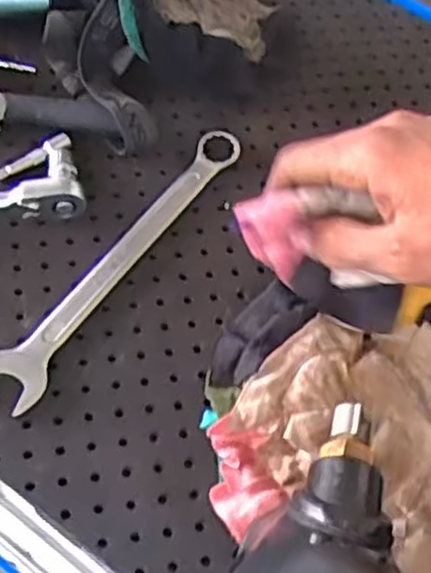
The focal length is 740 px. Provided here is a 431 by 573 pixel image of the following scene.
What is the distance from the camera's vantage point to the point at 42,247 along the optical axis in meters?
0.436

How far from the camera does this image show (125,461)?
1.248ft

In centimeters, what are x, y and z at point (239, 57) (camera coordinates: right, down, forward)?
(1.7, -15.8, 50.3)

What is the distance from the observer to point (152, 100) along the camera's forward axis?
1.659 ft

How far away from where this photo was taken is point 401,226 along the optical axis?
331 millimetres

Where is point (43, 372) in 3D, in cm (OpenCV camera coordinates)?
(-9.1, 4.6, 39.3)

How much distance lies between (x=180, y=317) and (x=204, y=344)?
0.071 ft

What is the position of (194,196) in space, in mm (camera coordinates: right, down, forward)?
(-13, -57, 463)

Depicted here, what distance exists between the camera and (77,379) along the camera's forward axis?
15.65 inches

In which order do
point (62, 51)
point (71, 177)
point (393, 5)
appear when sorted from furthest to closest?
point (393, 5) > point (62, 51) > point (71, 177)

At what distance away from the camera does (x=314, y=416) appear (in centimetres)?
36.7

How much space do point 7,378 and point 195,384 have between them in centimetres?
10.0

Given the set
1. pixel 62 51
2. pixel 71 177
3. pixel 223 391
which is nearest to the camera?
pixel 223 391

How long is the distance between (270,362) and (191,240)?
4.29 inches

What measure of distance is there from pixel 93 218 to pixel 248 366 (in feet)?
0.470

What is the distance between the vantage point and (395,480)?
37.1 centimetres

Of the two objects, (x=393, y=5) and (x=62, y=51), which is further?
(x=393, y=5)

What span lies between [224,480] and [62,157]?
0.220 meters

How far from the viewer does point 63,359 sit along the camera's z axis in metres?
0.401

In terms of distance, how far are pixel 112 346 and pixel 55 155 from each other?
0.132 metres

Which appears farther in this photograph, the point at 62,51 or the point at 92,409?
the point at 62,51

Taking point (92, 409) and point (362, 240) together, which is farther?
point (92, 409)

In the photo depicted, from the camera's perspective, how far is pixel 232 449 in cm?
37.4
